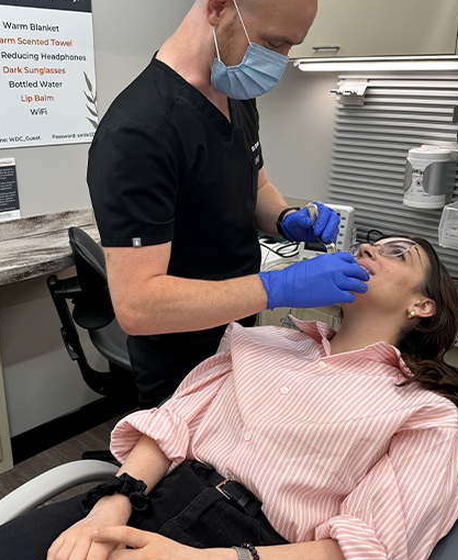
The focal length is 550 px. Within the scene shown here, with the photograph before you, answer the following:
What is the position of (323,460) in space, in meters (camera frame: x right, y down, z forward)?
(0.17, 0.33, 1.03)

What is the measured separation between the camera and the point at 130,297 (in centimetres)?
108

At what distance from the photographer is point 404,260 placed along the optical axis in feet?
4.15

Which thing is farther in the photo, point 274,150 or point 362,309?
point 274,150

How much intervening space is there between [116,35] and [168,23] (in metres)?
0.30

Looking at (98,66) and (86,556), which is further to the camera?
(98,66)

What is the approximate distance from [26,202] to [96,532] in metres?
1.61

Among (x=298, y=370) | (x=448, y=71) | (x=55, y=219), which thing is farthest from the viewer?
(x=55, y=219)

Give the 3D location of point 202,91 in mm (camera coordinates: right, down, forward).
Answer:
(-58, -412, 1195)

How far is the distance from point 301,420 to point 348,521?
0.21m

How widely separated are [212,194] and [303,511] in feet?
2.19

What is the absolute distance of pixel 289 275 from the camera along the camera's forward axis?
1.17 meters

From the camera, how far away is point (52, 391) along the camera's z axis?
251 centimetres

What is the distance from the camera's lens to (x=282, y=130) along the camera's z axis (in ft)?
8.53

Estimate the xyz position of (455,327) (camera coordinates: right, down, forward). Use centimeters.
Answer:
(51, 11, 125)

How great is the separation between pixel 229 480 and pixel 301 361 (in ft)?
0.99

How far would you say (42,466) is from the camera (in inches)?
94.5

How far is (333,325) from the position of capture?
189 cm

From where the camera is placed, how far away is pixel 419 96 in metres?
2.07

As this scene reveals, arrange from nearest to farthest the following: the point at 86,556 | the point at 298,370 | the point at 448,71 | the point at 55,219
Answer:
the point at 86,556
the point at 298,370
the point at 448,71
the point at 55,219

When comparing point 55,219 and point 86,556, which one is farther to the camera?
point 55,219

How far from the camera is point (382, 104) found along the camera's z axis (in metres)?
2.18

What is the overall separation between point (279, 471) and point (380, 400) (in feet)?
0.77
